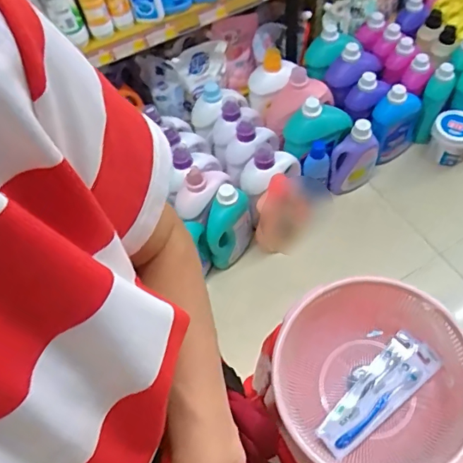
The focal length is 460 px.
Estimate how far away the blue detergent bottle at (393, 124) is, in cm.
156.3
